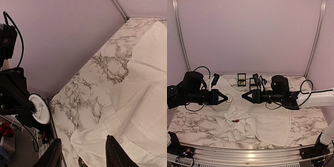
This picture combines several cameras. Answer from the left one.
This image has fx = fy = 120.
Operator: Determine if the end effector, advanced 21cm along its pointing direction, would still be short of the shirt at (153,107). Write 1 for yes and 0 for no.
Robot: 0
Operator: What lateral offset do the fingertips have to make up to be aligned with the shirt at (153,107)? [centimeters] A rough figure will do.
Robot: 15cm to the right
